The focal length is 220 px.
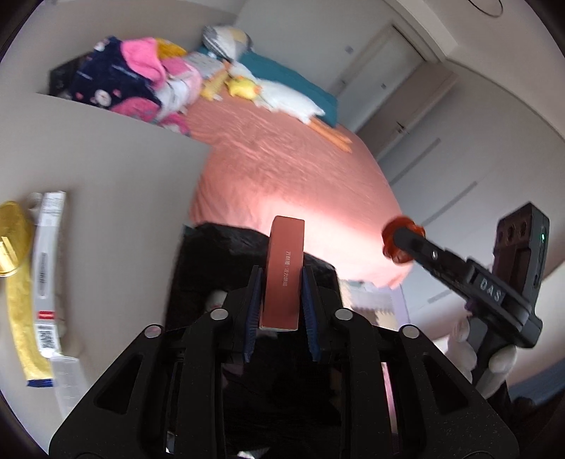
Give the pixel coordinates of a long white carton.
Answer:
(46, 254)

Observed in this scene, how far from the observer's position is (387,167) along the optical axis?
7.885 ft

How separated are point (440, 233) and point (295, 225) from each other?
2.09 metres

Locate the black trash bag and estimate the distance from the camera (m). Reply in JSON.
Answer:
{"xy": [211, 254], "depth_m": 0.399}

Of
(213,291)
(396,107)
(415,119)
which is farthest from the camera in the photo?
(396,107)

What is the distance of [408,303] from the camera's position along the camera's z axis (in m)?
1.78

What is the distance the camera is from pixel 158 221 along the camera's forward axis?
0.747 feet

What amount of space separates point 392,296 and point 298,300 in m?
2.00

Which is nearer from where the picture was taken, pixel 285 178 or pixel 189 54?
pixel 285 178

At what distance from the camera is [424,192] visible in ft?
6.16

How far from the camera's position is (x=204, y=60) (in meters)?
1.08

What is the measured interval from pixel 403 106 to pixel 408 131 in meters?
0.42

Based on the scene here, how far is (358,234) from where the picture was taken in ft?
3.51

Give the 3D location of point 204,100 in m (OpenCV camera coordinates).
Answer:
(-0.414, -0.656, 0.960)

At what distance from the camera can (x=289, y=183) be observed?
94.4 cm

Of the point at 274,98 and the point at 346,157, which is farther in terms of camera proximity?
the point at 346,157

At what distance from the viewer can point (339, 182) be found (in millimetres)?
1211

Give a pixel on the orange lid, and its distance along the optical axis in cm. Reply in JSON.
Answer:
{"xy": [391, 229], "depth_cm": 17.0}

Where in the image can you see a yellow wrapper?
[21,328]

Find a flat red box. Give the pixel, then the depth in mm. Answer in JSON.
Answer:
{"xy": [285, 261], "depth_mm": 118}

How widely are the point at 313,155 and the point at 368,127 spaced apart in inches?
87.75

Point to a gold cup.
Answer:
(12, 240)

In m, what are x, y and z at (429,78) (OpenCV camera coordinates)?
(1.863, -1.863, 1.825)
